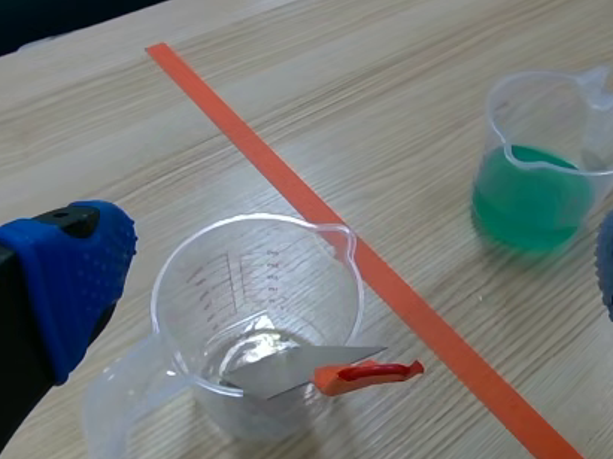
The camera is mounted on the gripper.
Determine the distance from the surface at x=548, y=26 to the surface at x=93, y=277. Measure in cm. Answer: 56.9 cm
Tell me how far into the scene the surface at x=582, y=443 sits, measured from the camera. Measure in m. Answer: 0.306 m
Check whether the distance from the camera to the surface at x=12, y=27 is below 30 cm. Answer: nope
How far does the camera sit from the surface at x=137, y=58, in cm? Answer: 51.0 cm
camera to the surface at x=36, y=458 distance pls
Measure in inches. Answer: 11.8 in
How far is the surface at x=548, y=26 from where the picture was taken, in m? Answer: 0.556 m
